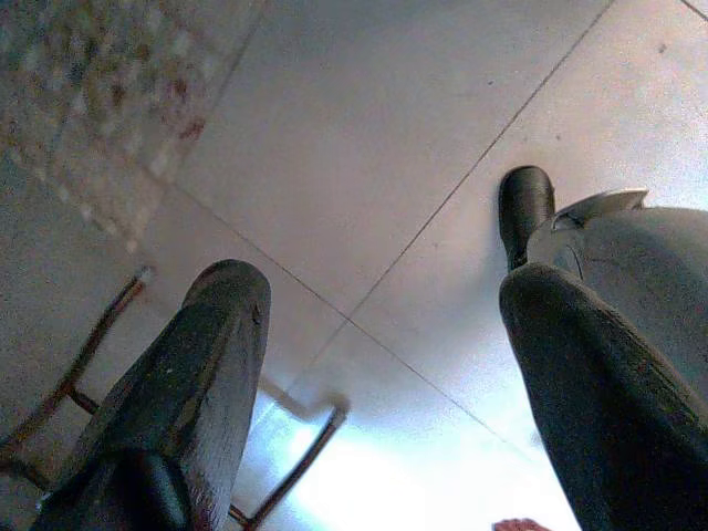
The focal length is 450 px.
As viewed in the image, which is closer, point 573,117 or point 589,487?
point 589,487

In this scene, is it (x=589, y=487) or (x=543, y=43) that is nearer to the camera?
(x=589, y=487)

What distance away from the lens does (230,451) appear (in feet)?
0.240

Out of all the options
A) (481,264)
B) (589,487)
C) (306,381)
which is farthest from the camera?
(306,381)

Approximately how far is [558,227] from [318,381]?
516mm

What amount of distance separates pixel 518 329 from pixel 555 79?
535 millimetres

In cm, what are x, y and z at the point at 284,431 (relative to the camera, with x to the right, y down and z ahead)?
(-12.5, 28.9, 76.8)

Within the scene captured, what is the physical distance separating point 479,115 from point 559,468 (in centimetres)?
54.5

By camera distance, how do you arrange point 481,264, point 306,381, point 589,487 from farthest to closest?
point 306,381
point 481,264
point 589,487

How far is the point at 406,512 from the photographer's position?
2.521 ft

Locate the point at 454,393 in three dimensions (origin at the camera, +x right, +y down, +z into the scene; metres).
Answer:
(0.146, 0.197, 0.680)

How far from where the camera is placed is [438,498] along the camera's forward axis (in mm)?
744

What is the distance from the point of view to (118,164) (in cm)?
69.1

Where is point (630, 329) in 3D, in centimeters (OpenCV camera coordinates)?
(4.3, 1.0, 7.0)

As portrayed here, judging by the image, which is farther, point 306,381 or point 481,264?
point 306,381

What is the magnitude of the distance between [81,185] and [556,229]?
72.1 cm

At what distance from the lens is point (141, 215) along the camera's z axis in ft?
2.322

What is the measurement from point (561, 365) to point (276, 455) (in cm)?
79.8

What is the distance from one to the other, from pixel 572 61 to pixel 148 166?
59.9cm

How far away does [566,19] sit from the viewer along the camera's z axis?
0.512m

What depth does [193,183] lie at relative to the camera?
26.49 inches

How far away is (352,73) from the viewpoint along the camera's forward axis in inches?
22.79

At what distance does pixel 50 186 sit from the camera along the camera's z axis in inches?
28.84
